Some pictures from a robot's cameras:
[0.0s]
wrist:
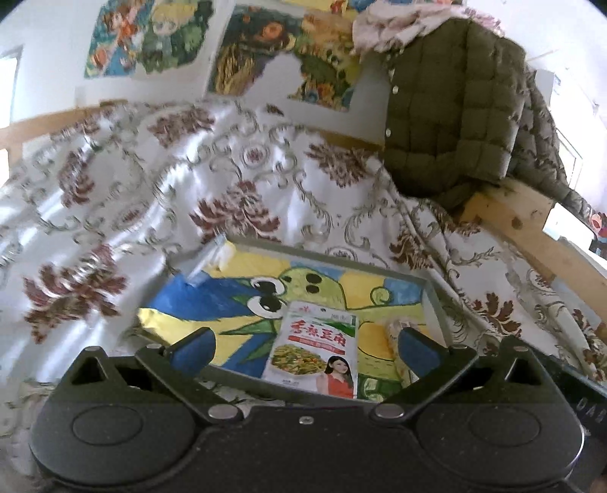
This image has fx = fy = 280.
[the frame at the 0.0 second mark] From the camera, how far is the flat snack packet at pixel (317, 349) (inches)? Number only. 12.0
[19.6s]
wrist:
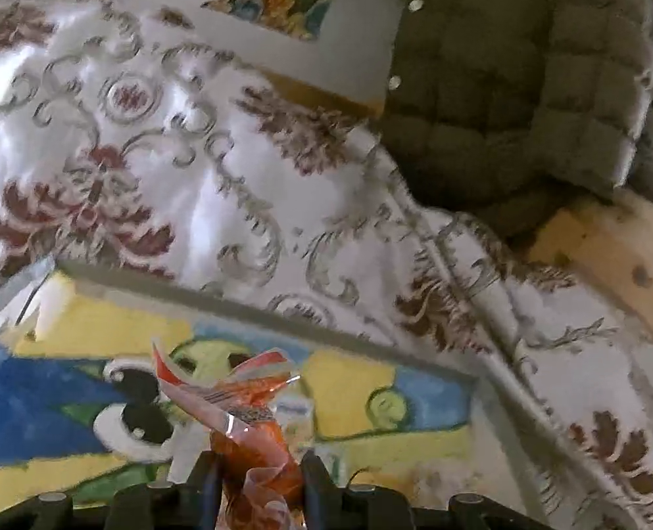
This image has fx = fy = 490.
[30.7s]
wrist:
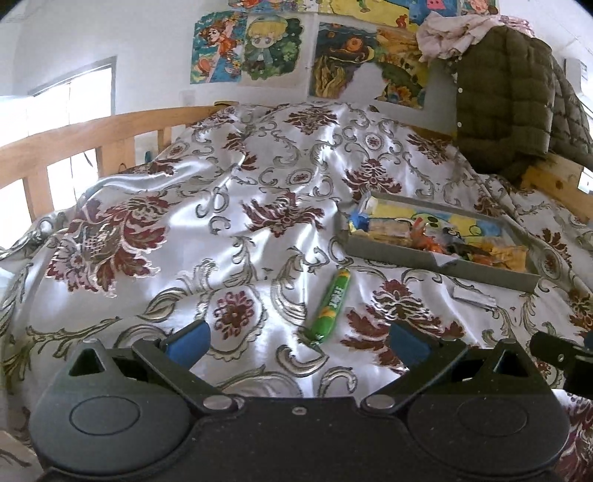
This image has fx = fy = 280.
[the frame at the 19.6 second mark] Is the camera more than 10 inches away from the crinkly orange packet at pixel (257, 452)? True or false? False
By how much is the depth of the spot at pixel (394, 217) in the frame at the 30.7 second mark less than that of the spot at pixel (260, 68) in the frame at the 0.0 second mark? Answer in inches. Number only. 9.8
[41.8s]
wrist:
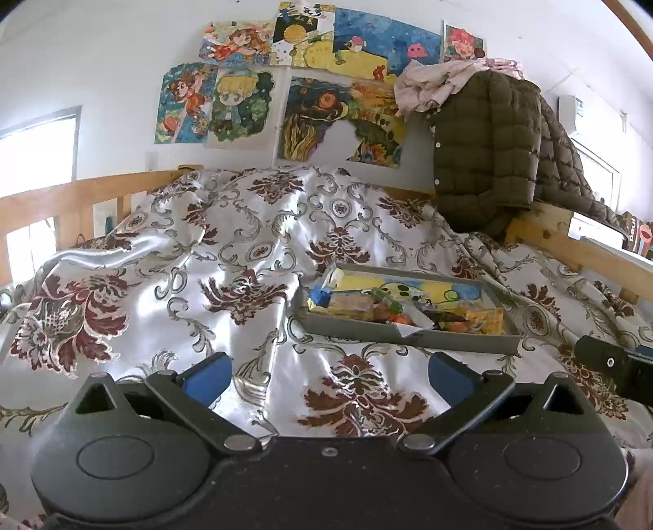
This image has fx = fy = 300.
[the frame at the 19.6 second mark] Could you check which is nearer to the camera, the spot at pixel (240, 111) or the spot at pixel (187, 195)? spot at pixel (187, 195)
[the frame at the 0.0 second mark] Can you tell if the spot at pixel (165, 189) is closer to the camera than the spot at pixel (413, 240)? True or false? True
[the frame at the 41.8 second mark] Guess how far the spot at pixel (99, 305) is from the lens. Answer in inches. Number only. 9.9
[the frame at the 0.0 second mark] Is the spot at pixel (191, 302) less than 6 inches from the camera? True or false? False
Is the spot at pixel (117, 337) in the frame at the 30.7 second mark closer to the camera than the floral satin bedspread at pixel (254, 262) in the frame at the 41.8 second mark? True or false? True
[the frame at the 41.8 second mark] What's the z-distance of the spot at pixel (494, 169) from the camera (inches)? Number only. 31.6
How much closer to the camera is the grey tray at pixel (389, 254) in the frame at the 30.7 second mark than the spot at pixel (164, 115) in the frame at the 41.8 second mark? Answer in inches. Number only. 23.8
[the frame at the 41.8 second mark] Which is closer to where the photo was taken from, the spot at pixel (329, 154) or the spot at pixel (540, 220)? spot at pixel (540, 220)
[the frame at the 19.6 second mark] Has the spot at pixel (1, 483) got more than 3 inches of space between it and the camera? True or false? True
